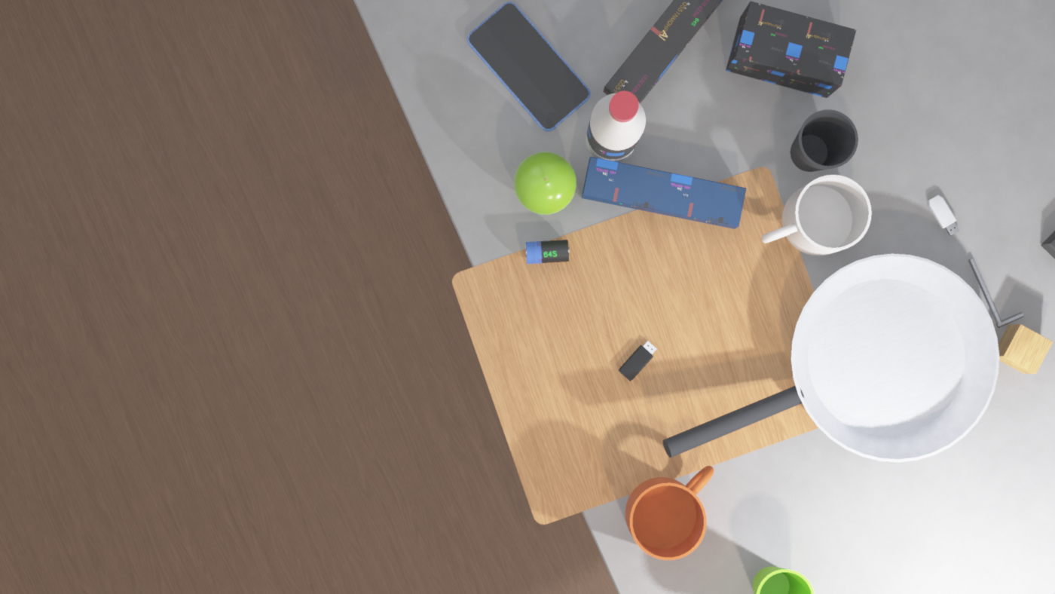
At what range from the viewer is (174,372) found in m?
2.49

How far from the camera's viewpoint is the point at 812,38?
1.63m

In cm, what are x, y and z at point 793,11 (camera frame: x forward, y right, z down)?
(171.1, 31.8, -34.1)

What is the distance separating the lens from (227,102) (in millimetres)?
2506

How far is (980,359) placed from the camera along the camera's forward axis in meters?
1.67

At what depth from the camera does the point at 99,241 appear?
8.189ft

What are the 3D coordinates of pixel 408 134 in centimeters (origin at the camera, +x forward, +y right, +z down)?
(250.4, -20.9, -28.4)

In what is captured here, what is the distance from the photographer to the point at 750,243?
1700mm

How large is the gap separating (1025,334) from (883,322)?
16.0 centimetres

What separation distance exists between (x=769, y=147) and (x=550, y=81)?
27.3 cm

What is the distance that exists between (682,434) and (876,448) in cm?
23.3

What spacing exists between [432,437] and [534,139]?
35.69 inches

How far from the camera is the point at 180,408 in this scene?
248.5cm

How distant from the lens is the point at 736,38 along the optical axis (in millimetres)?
1678

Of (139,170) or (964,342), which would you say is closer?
(964,342)

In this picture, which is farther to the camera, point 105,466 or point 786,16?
point 105,466
